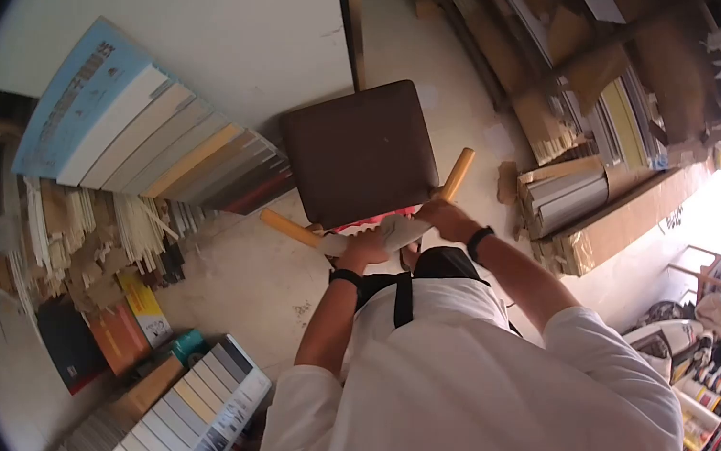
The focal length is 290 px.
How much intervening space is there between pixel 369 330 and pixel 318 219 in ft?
1.712

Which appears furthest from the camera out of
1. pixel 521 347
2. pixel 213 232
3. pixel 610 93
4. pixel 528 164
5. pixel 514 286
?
pixel 213 232

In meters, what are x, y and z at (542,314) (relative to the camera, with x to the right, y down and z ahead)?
(0.265, 0.132, 0.358)

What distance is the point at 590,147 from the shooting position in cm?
105.1

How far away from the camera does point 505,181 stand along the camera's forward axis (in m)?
1.300

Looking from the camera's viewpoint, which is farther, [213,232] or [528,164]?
[213,232]

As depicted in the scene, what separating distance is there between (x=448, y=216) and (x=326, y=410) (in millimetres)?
457

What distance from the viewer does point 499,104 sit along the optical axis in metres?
1.226

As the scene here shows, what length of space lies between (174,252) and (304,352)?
136.3 centimetres

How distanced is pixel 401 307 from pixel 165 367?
4.176ft

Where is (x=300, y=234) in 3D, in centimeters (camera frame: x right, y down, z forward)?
(-14.3, 2.1, 69.2)

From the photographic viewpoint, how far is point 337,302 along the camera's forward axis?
19.11 inches

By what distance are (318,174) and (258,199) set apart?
40.6 cm

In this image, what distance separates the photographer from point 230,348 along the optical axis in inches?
55.43

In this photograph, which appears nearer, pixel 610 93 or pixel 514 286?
pixel 514 286

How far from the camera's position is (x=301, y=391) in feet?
1.019

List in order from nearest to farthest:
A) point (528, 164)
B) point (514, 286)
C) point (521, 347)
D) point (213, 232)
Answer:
point (521, 347)
point (514, 286)
point (528, 164)
point (213, 232)

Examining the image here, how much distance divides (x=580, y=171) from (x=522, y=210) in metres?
0.376

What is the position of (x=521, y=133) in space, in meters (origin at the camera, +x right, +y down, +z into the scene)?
(0.773, -0.459, 1.230)

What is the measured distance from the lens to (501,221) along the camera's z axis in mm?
1352

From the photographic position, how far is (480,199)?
1.311m

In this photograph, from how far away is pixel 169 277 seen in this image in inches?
55.75

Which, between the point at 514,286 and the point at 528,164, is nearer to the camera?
the point at 514,286
